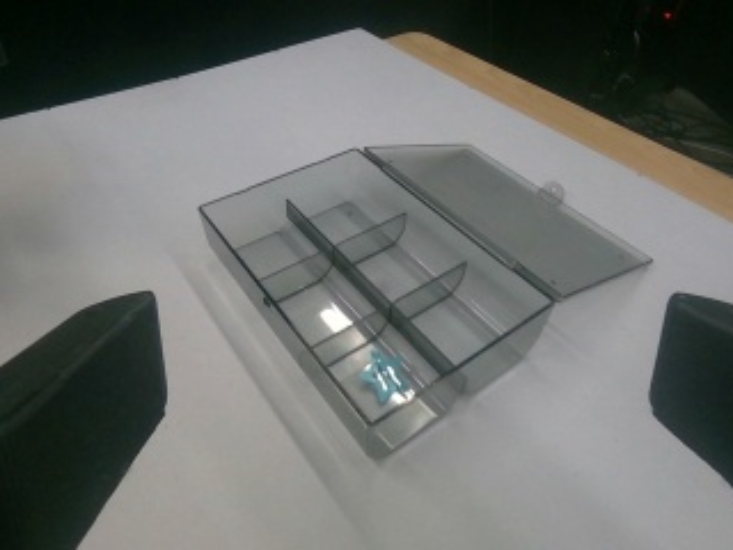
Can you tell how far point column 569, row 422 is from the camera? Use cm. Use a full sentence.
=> The z-distance from the camera to point column 569, row 422 is 26.7 centimeters.
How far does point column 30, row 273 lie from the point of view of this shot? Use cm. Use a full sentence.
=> Looking through the camera, point column 30, row 273 is about 32.6 centimeters away.
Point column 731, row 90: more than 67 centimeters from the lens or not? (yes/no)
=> Yes.
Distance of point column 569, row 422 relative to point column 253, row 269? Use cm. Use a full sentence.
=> From point column 253, row 269 to point column 569, row 422 it is 21.4 centimeters.
